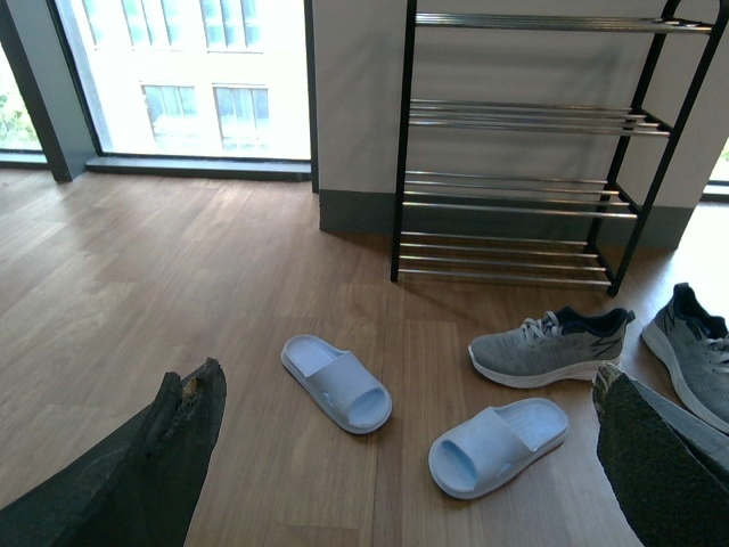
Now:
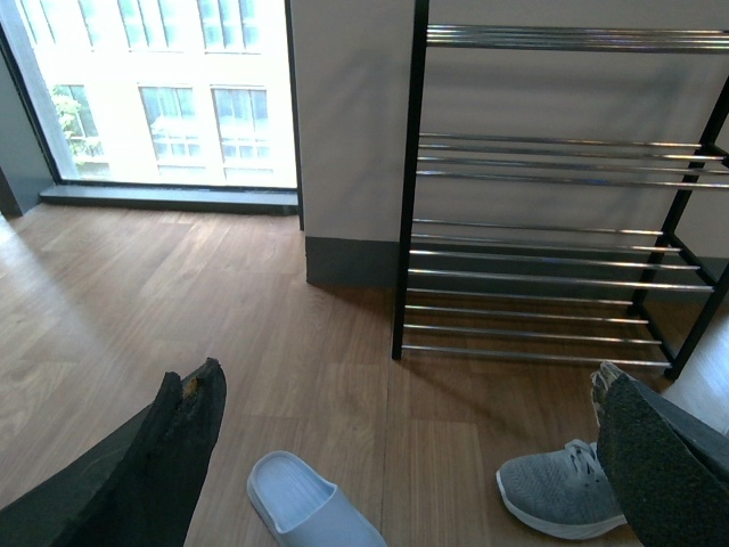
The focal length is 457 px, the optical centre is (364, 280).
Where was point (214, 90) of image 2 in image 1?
[216, 89]
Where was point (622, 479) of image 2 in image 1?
on the gripper
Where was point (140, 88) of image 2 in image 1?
[143, 86]
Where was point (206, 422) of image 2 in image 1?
on the gripper
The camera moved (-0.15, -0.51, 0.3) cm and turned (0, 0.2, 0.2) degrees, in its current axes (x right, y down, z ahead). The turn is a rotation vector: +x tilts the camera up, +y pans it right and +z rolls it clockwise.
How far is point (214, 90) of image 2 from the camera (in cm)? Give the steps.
Same point in image 1: (216, 89)
Lens distortion: small
With the camera's turn undone = (216, 89) rotated by (0, -0.2, -0.2) degrees = (214, 89)
Shift in y = 89 - 90 = -1 px, too small to triangulate
Estimated depth ~ 145.7 cm
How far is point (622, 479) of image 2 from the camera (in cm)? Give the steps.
Same point in image 1: it moves with the camera, so can't triangulate
Estimated depth ~ 8.6 cm
